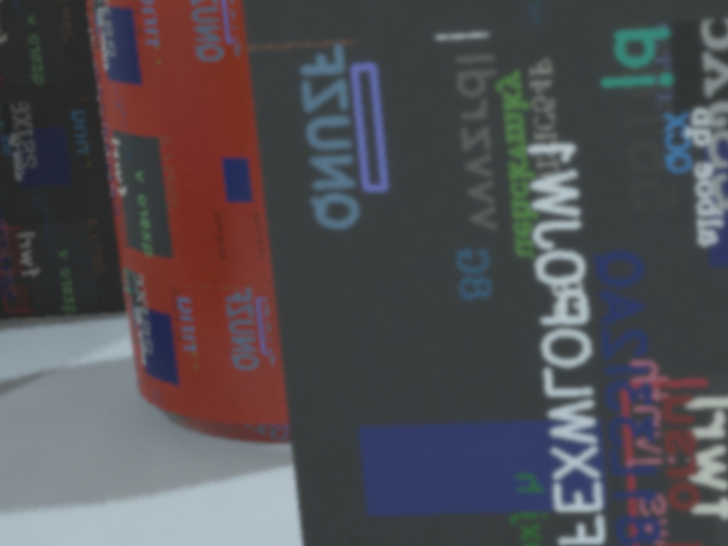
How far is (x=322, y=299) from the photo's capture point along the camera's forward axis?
0.214 metres

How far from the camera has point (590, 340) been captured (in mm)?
210

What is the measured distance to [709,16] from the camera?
199mm

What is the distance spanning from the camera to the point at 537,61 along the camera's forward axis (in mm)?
203

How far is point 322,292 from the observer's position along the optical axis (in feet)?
0.702

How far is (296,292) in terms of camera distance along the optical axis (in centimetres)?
21.4

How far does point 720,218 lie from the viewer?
20.4 centimetres

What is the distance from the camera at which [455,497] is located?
0.217m

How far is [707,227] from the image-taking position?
0.670 feet
